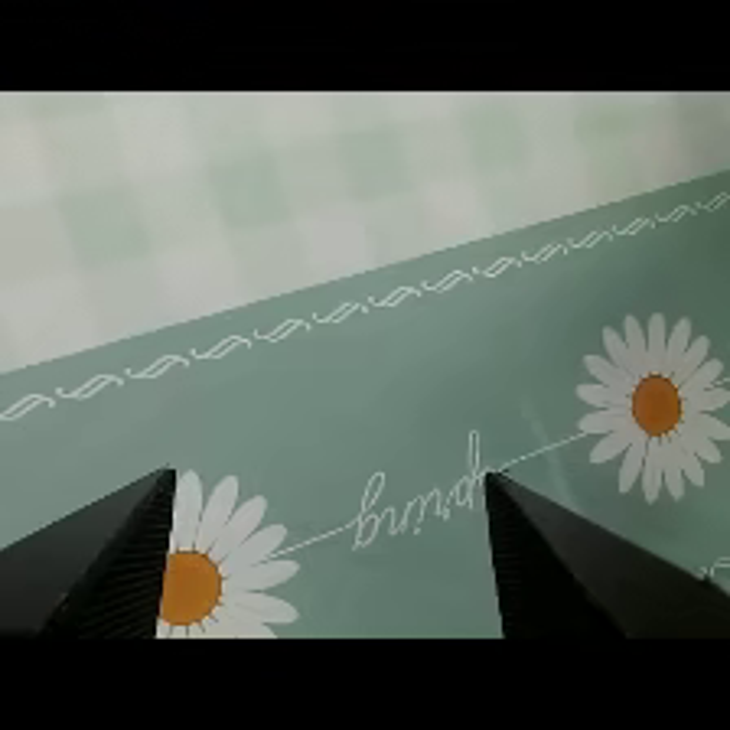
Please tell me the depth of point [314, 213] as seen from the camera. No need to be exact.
Approximately 422 mm.
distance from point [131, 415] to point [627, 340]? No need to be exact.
Roughly 303 mm.
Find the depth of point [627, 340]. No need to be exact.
489 mm from the camera.
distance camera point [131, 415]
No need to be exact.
The depth is 390 mm.
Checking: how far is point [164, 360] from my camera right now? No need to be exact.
395 mm from the camera.
